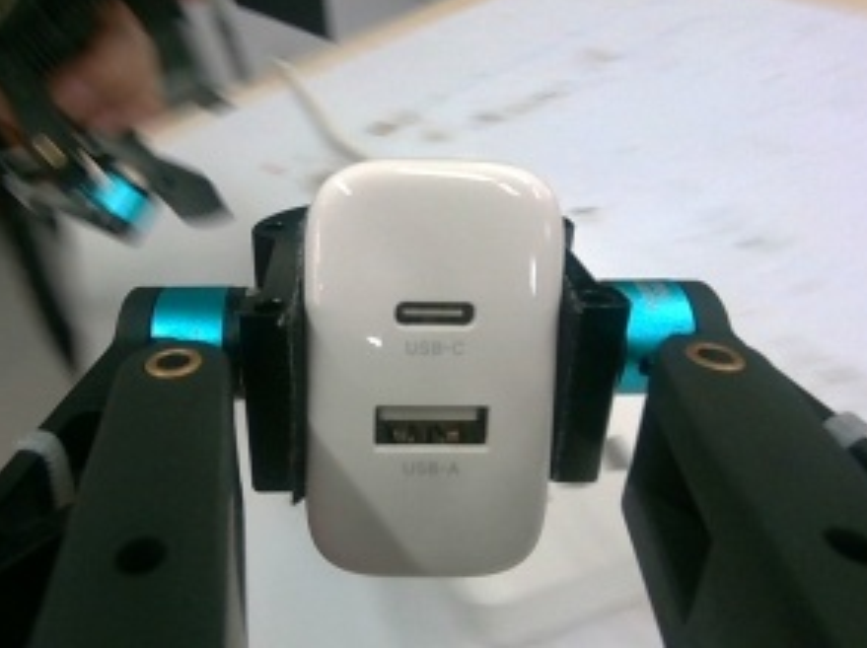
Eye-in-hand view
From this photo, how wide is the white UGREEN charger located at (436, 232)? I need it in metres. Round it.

0.03 metres.

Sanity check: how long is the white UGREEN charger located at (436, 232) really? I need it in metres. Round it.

0.06 metres.

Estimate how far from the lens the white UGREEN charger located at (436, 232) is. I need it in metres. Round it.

0.09 metres.

